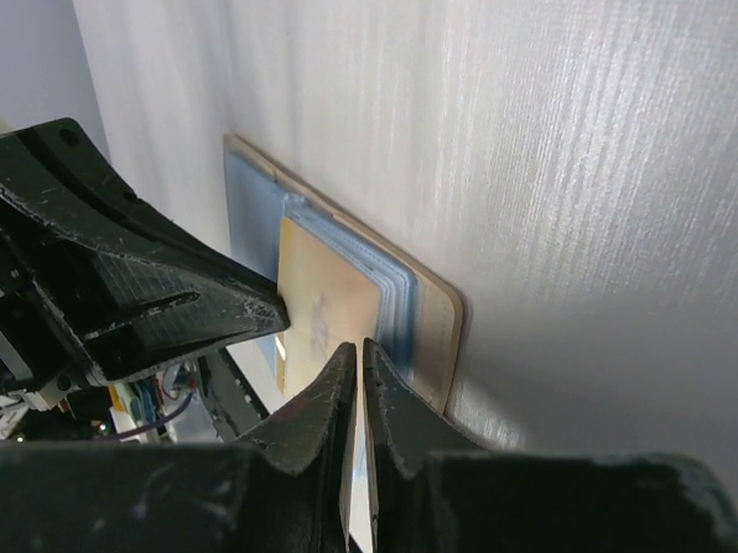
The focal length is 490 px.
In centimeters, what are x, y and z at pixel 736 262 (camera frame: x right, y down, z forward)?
(5.2, -0.2, 6.8)

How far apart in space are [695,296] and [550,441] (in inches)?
1.90

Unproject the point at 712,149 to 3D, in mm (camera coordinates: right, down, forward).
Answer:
(48, -18, 67)

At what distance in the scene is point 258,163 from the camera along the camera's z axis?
0.202 m

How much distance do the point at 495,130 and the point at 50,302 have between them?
0.169 metres

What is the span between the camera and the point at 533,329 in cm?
10.3

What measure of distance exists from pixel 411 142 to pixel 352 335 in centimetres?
6.6

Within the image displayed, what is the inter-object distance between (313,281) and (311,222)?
0.068 ft

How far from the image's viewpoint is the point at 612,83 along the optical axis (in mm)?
76

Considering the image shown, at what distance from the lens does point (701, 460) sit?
0.259ft

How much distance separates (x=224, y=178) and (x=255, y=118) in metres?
0.063

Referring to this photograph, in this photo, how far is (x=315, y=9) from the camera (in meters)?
0.142

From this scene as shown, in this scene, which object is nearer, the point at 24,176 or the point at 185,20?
the point at 24,176

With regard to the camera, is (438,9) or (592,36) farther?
(438,9)

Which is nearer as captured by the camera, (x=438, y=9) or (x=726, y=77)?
(x=726, y=77)

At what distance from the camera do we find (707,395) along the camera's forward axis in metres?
0.075

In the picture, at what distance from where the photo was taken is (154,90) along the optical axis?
0.334 m

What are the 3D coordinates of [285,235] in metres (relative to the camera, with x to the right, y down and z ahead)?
(-0.031, -0.015, 0.179)

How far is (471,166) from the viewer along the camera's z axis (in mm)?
106

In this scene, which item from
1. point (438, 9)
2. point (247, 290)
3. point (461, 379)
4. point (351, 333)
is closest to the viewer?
point (438, 9)

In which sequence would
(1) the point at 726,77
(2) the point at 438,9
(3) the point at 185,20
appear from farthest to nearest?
(3) the point at 185,20
(2) the point at 438,9
(1) the point at 726,77

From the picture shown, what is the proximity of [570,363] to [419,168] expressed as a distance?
58 mm

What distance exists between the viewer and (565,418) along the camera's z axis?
0.333 ft
